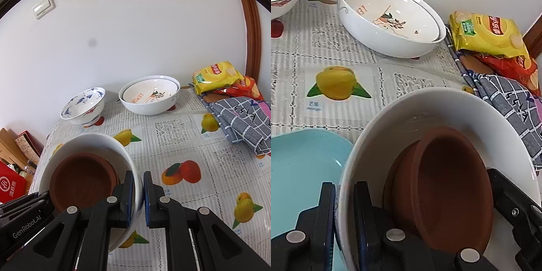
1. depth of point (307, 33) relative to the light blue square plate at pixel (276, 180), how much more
In this image, point (307, 33) is behind the light blue square plate at pixel (276, 180) by roughly 0.129 metres.
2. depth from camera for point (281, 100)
From the lens, point (281, 100) is about 0.253 metres away.
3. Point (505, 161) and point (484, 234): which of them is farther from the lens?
Of point (505, 161) and point (484, 234), the one farther from the camera is point (505, 161).
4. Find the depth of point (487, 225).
Point (487, 225) lies at roughly 0.128 metres from the camera.
